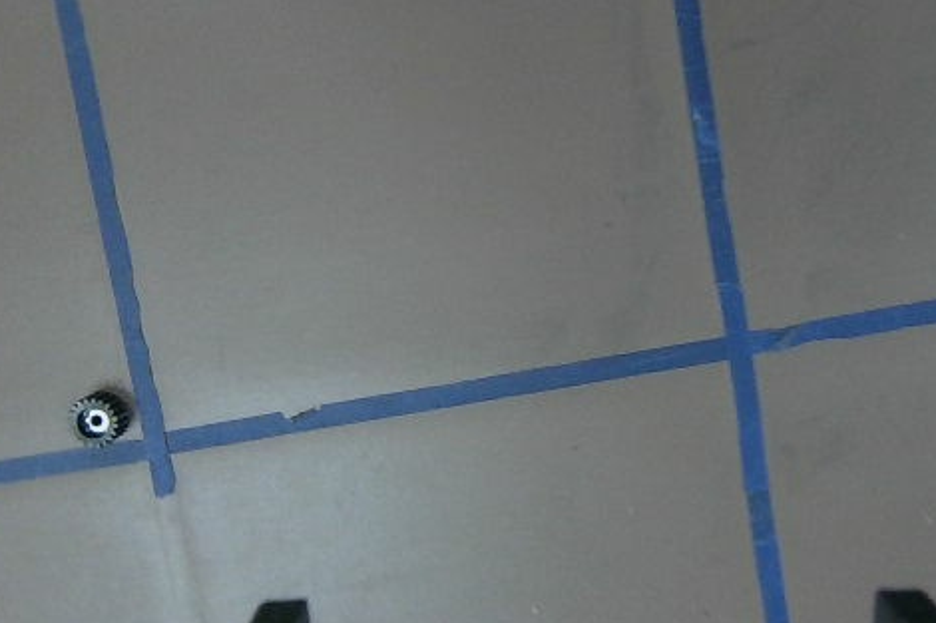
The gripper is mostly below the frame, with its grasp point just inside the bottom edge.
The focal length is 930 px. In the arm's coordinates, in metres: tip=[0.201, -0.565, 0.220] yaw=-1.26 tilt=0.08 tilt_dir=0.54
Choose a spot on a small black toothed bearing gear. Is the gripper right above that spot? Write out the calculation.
Small black toothed bearing gear: at (100, 415)
Going straight down, the gripper lands at: (558, 399)
Gap right in the picture ≈ -0.189 m
Gap up in the picture ≈ -0.002 m
Picture right, in the arm's axes = (cos(yaw), sin(yaw)) = (cos(-1.26), sin(-1.26)) = (0.306, -0.952)
Picture up, in the arm's axes = (-sin(yaw), cos(yaw)) = (0.952, 0.306)
Move = gap right × picture right + gap up × picture up = -0.189 × (0.306, -0.952) + (-0.002) × (0.952, 0.306) = (-0.060, 0.179) m
New position = tip + move = (0.201, -0.565) + (-0.060, 0.179) = (0.141, -0.386) m
Distance to move = √((-0.060)² + 0.179²) = 0.189 m
Lined up (within 0.02 m)? 0.189 ≥ 0.02, so no
